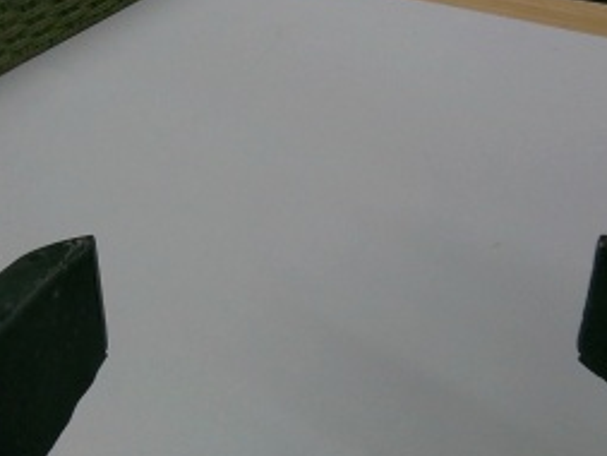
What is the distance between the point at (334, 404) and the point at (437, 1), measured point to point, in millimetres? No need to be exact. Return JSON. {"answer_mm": 376}
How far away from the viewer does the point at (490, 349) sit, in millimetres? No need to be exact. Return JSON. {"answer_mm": 217}
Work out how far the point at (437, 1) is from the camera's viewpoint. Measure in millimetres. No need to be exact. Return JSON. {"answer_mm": 451}
